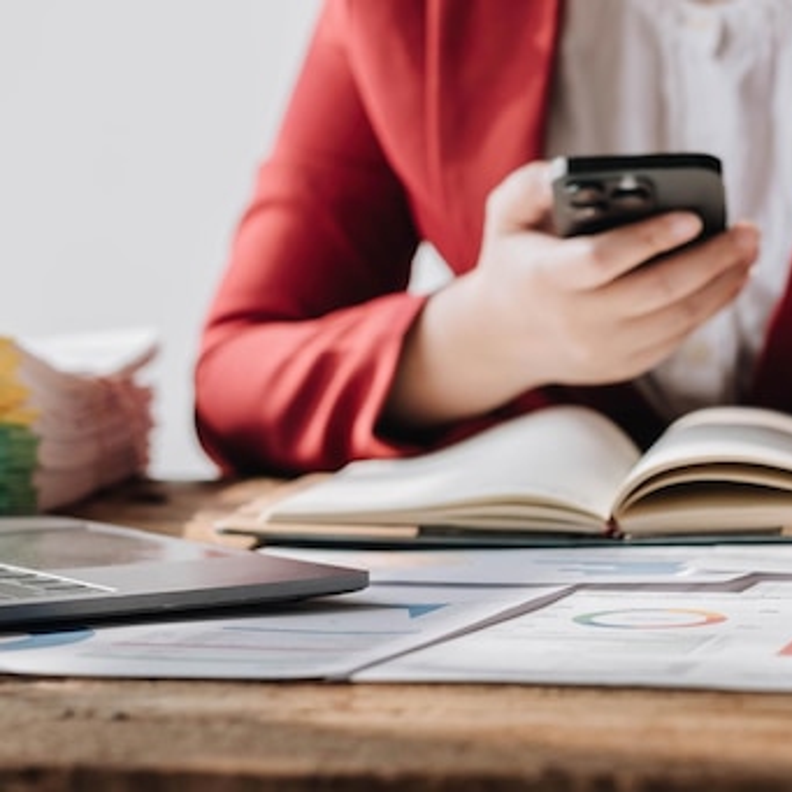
Q1. I need to know which of the open book at x=612, y=484 and the graph printout at x=774, y=639 is farther from the camera.
A1. the open book

Q2. how far between the graph printout at x=774, y=639 and the phone held in hand at x=635, y=191
A2. approx. 0.39 m

